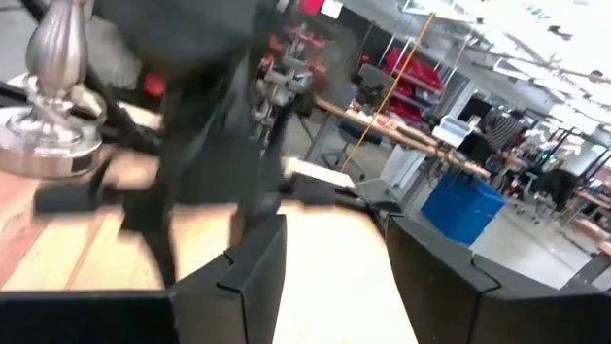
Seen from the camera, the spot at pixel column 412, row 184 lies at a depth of 3.10 m.
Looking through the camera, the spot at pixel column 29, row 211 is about 0.33 m away.
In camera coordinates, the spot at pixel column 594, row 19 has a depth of 3.91 m.
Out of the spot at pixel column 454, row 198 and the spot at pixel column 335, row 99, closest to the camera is the spot at pixel column 335, row 99.
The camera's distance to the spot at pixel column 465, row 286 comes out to 0.06 m.
